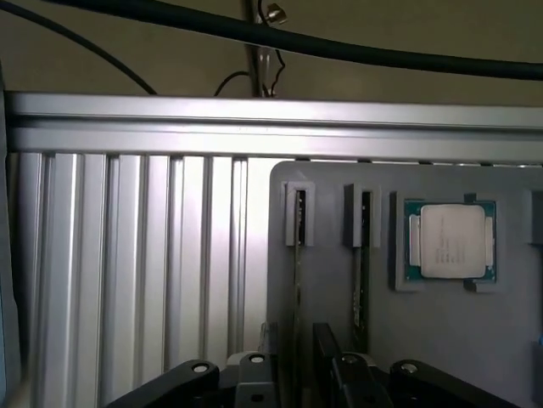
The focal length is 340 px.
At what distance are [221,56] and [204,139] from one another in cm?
96.1

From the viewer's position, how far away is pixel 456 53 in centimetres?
109.2

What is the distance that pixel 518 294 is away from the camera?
202mm

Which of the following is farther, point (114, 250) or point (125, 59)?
point (125, 59)

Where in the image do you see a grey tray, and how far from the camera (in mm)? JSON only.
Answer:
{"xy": [424, 339], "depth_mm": 201}

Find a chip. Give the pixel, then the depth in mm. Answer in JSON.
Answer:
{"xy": [450, 240], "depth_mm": 190}

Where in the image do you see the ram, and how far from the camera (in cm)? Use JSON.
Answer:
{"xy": [298, 280], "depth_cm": 19.2}

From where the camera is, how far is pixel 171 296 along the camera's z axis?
20.3 cm

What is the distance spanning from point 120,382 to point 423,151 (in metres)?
0.234

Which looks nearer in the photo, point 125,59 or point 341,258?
point 341,258

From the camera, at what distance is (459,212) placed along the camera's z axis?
0.191 m

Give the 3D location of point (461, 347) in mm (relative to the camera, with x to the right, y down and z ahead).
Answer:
(116, 85, 201)

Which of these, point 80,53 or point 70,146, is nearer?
point 70,146

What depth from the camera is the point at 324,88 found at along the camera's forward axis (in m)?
1.070

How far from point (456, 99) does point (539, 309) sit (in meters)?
1.059

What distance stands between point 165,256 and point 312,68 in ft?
3.328

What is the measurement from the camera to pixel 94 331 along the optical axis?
0.199 m

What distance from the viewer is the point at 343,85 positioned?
107.2 cm

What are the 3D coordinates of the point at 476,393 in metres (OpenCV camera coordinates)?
(0.050, 0.045, 0.081)

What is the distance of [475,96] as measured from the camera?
1.075m
